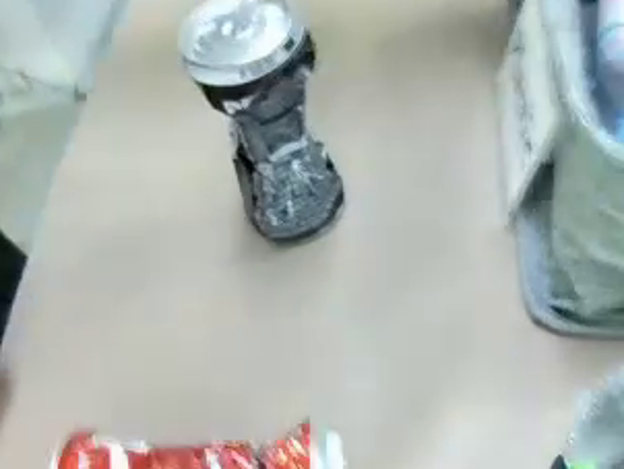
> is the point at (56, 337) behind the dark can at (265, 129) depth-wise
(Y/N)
Y
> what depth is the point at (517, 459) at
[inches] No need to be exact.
12 inches
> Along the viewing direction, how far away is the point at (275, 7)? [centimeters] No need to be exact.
33 centimeters
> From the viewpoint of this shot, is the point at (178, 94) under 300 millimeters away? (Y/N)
N
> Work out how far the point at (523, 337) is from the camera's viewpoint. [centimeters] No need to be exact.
34 centimeters
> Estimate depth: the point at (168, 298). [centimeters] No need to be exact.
41 centimeters
